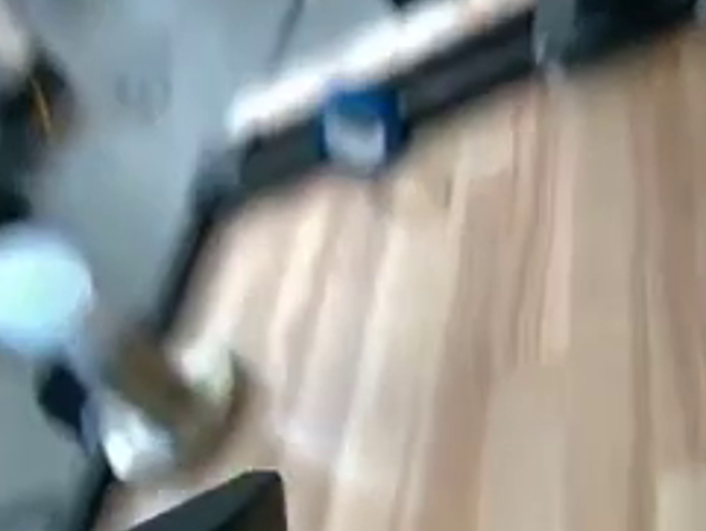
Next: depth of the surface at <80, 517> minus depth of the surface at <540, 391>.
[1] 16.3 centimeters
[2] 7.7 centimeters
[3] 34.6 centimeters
1
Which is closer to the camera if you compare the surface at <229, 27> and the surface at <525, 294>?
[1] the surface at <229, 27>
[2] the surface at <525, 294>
2
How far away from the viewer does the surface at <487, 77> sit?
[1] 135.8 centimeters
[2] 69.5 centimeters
2
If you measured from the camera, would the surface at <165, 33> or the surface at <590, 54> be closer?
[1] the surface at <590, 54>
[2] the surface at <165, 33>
1
